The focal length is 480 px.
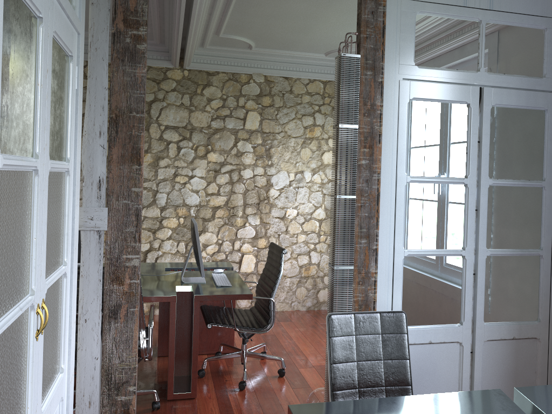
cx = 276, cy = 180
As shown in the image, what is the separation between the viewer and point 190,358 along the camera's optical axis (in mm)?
3532

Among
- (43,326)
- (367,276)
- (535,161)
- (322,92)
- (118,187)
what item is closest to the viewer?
(43,326)

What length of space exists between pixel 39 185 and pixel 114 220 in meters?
0.98

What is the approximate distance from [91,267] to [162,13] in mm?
2590

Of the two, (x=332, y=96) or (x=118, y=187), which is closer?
(x=118, y=187)

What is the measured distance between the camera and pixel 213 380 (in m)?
3.68

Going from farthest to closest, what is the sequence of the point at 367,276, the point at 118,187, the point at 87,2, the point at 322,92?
1. the point at 322,92
2. the point at 87,2
3. the point at 367,276
4. the point at 118,187

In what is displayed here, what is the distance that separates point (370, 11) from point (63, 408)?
2499 millimetres

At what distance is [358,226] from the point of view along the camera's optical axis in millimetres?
2705

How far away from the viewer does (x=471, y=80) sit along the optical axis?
9.40ft

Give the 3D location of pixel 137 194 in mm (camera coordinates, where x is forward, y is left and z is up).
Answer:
(2522, 731, -74)

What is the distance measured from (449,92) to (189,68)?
11.0ft

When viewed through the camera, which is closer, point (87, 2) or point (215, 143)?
point (87, 2)

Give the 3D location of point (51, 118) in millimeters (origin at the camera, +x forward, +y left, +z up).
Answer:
(1733, 815, 223)

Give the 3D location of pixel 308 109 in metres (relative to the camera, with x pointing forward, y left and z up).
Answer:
(5.72, -0.38, 0.85)

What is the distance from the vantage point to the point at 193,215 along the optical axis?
5.44 metres

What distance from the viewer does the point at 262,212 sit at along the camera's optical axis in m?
5.61

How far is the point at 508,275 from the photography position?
2954 mm

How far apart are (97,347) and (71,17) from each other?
5.37ft

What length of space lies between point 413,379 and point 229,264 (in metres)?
2.20

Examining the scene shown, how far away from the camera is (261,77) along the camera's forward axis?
558 cm

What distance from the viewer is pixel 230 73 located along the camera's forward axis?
5.51 metres
